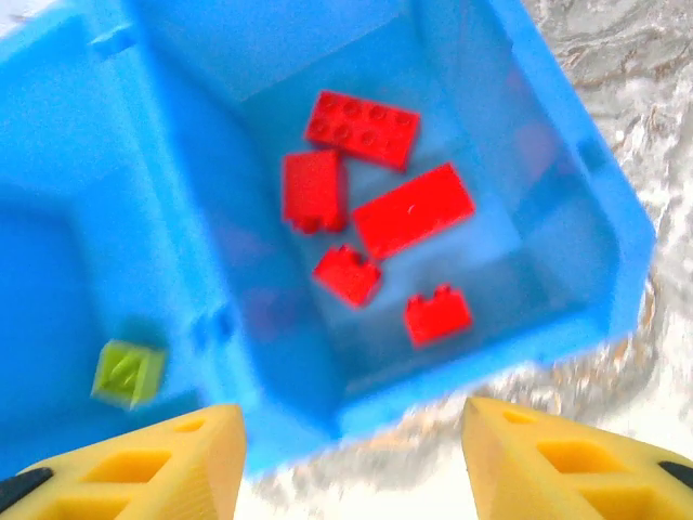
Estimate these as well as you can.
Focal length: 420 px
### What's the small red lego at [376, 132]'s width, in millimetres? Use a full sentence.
The width across the small red lego at [376, 132] works out to 33 mm.

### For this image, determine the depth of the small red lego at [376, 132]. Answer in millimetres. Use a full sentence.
From the viewpoint of this photo, the small red lego at [376, 132] is 247 mm away.

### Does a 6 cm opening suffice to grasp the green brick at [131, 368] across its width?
yep

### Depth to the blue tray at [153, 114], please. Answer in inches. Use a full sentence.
Measured from the camera, the blue tray at [153, 114] is 6.9 in away.

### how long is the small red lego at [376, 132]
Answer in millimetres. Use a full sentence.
From one end to the other, the small red lego at [376, 132] is roughly 64 mm.

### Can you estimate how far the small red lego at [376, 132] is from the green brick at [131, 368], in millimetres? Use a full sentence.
Measured in 3D, the distance from the green brick at [131, 368] to the small red lego at [376, 132] is 213 mm.

